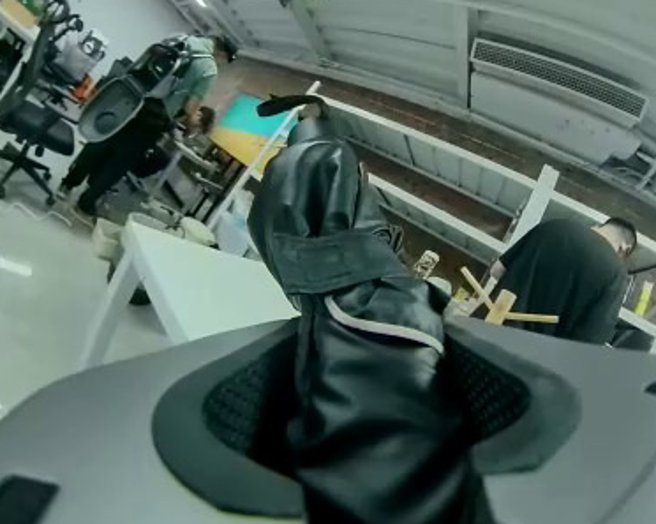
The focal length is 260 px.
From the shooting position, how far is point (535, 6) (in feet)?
2.816

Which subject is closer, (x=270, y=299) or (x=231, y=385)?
(x=231, y=385)

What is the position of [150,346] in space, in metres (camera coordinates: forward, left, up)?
(1.346, 0.932, -0.486)

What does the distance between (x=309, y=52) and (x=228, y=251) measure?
2948mm

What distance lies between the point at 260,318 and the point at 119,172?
1.757 meters

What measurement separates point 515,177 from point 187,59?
216.1 centimetres

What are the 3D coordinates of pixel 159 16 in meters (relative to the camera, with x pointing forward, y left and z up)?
(3.213, 3.360, 4.195)

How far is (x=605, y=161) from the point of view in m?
1.310

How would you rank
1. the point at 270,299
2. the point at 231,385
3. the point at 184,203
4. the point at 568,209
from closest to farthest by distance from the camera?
the point at 231,385
the point at 270,299
the point at 568,209
the point at 184,203

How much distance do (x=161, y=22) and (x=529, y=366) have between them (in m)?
6.288

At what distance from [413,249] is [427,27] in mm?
1953

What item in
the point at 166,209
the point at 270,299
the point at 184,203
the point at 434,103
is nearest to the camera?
the point at 270,299

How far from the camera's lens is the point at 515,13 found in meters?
0.864

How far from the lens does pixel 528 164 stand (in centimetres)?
173.2

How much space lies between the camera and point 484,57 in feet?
4.173

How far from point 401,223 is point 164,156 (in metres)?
2.569

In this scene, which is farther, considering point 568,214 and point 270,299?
point 568,214

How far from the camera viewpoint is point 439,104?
202.0 centimetres

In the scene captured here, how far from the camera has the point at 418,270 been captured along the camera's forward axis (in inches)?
57.95

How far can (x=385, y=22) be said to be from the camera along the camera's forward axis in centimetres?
180.2

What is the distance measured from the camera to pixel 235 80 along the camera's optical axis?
142.19 inches

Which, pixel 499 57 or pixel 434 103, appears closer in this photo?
pixel 499 57

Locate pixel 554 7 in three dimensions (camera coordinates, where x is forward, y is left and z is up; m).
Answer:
(0.780, -1.386, 1.465)
